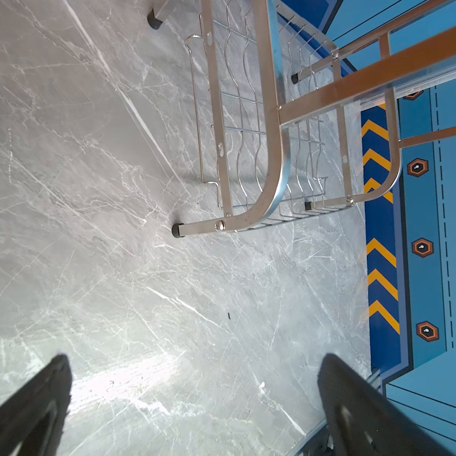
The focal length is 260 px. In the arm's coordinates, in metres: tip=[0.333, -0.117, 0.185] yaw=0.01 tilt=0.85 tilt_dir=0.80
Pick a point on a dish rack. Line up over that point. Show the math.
Dish rack: pixel (278, 130)
Going straight down, the gripper lands at: (72, 301)
Gap right in the image ≈ 0.091 m
Gap up in the image ≈ 0.120 m
Image right, in the arm's axes = (cos(yaw), sin(yaw)) = (cos(0.01), sin(0.01)) = (1.000, 0.010)
Image up, in the arm's axes = (-sin(yaw), cos(yaw)) = (-0.010, 1.000)
Move = gap right × image right + gap up × image up = 0.091 × (1.000, 0.010) + 0.120 × (-0.010, 1.000) = (0.090, 0.121) m
New position = tip + move = (0.333, -0.117) + (0.090, 0.121) = (0.423, 0.004) m
Length of the move = √(0.090² + 0.121²) = 0.151 m
Already lined up (within 0.02 m)? 0.151 ≥ 0.02, so no
